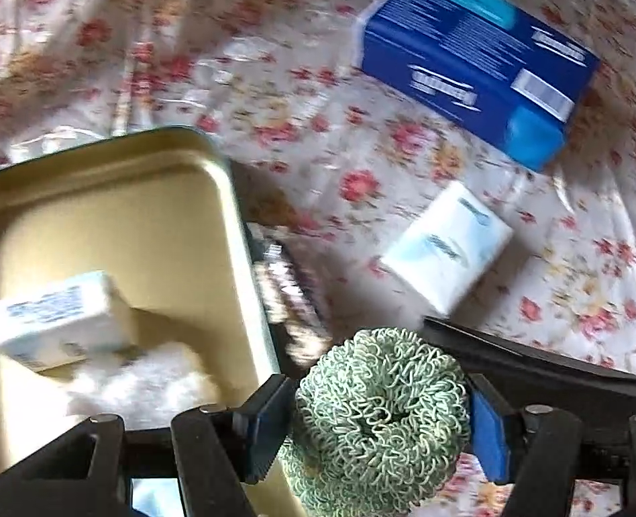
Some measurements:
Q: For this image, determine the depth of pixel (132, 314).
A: About 276 millimetres.
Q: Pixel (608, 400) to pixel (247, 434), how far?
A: About 204 millimetres.
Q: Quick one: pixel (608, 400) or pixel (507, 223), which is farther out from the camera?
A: Pixel (507, 223).
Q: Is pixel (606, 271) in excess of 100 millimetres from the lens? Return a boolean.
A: True
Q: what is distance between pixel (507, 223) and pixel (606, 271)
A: About 79 millimetres.
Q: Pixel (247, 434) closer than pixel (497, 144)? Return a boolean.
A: True
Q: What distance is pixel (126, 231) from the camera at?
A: About 298 millimetres.
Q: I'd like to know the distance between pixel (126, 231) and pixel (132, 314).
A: About 54 millimetres.
